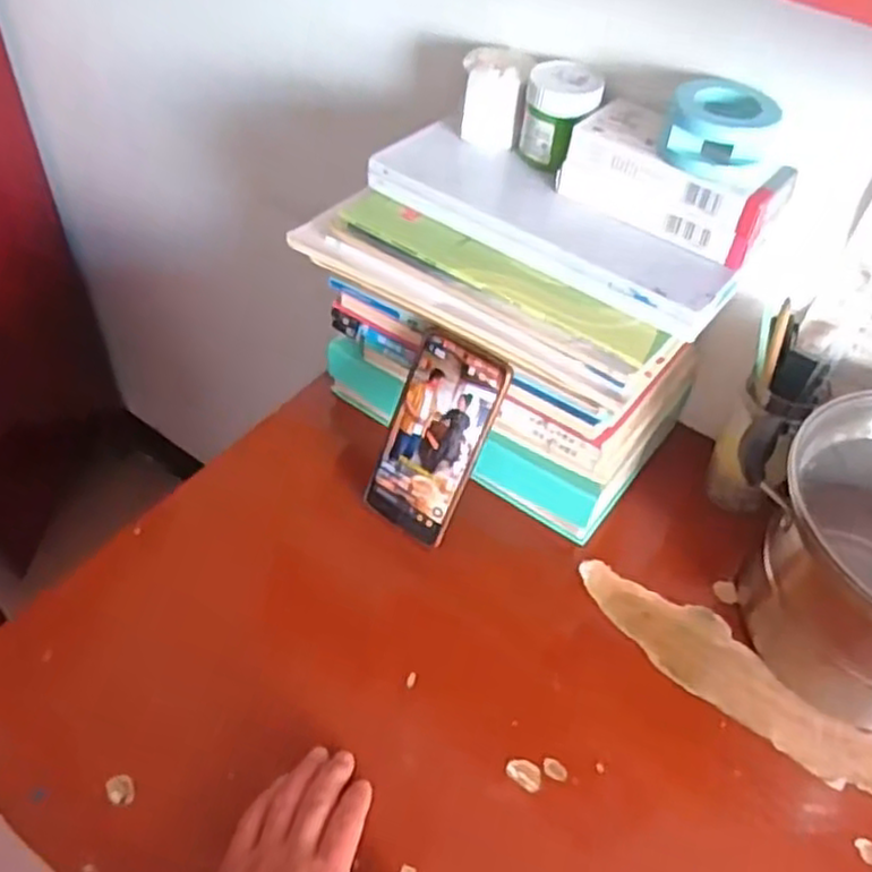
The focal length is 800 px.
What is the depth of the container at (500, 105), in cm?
64.2
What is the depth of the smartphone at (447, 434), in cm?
62.7
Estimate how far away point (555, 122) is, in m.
0.59
